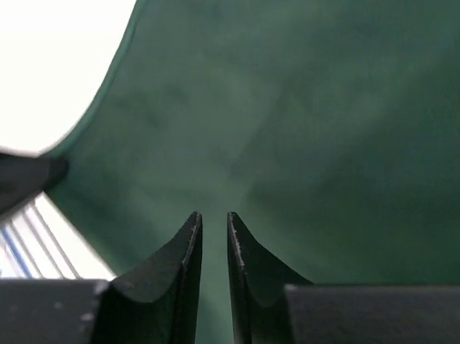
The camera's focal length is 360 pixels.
[request] Left or right: which way must the jaws travel to line up with the cloth at <336, 96>?
[reply] My answer: right.
[request] how far forward along the gripper's pointing direction is the cloth at <336, 96> relative to the finger tips
[reply] About 1.6 inches.
